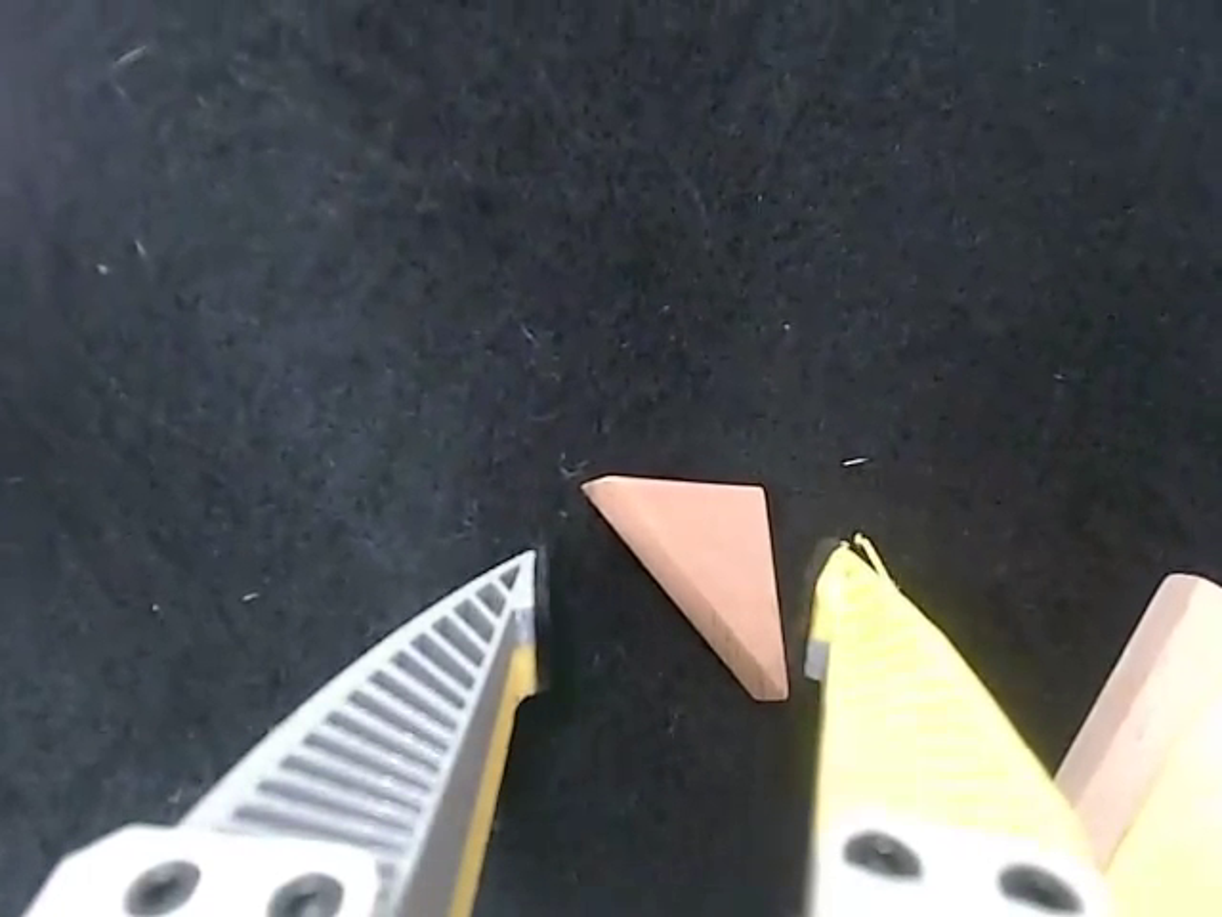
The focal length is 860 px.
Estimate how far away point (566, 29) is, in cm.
17.1
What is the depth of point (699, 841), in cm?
15.8
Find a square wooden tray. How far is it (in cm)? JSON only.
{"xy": [1146, 707], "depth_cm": 15.4}
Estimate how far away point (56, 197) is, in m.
0.167
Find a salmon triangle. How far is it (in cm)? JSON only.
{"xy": [695, 575], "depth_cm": 16.1}
